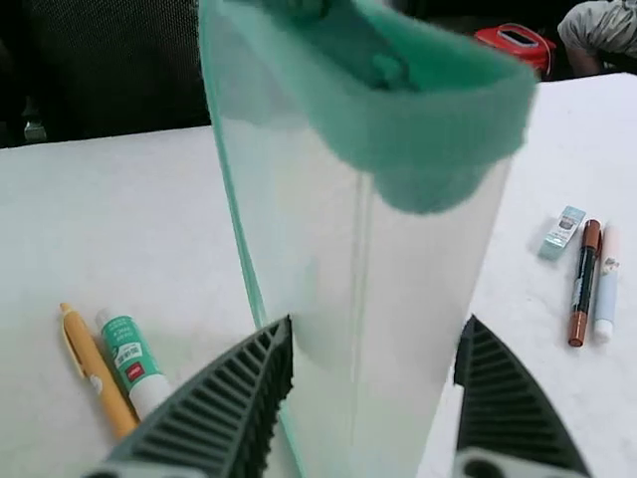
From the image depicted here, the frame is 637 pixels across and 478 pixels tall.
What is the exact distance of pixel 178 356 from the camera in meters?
0.283

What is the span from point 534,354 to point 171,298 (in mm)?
243

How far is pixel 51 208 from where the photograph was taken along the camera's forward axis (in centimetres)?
39.3

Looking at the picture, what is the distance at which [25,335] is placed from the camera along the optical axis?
297 millimetres

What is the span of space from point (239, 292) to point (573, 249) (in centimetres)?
25.7

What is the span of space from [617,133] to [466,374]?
468mm

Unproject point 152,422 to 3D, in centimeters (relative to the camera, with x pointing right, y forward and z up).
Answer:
(-3.3, 8.8, -3.5)

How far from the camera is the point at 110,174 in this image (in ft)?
1.406

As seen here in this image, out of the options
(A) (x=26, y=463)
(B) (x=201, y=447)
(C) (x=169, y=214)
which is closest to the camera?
(B) (x=201, y=447)

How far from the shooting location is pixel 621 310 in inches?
12.06

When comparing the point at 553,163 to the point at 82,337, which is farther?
the point at 553,163

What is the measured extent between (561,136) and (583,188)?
3.42 inches

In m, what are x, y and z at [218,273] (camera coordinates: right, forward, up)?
(-0.075, 0.333, -0.023)

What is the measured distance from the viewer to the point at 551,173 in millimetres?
416

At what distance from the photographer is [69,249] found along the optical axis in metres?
0.355

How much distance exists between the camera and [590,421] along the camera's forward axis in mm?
248

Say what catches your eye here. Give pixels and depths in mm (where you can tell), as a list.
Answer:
- clear pouch (368,259)
- white pen (604,284): 319 mm
- brown pen (582,284): 318 mm

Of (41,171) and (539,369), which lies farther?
(41,171)
